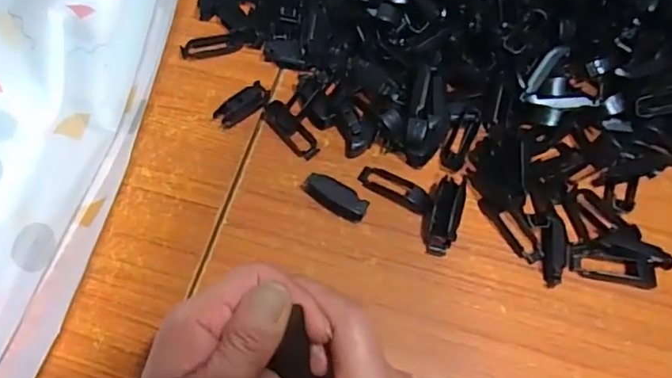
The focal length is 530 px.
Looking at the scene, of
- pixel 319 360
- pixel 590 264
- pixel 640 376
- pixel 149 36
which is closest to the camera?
pixel 319 360

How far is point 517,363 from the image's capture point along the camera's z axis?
0.353 m

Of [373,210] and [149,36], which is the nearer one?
[373,210]

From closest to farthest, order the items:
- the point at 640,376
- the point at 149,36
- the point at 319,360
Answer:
the point at 319,360, the point at 640,376, the point at 149,36

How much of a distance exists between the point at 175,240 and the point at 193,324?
151 mm

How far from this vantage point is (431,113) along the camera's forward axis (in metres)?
0.406

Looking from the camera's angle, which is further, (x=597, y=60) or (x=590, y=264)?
(x=597, y=60)

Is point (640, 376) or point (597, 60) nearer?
point (640, 376)

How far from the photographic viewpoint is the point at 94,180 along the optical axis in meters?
0.383

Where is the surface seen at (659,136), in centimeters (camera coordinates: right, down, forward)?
(25.2, -4.1, 43.5)

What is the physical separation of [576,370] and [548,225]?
98 mm

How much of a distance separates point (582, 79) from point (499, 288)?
7.96 inches

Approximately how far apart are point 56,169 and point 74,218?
37mm

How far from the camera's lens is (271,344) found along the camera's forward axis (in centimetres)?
22.9

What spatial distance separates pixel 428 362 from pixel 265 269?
0.155 m

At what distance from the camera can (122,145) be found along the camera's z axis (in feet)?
1.306

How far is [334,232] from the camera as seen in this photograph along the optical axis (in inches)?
15.29

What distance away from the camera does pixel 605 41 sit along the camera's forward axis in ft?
1.492

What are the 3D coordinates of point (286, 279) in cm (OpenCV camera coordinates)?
(-2.4, 4.3, 25.1)

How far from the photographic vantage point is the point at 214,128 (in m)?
0.421

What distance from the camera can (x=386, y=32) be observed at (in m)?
0.433

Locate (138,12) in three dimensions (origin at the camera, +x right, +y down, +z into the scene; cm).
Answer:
(-17.7, -15.8, 45.5)

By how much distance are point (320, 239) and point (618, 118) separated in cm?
25.7
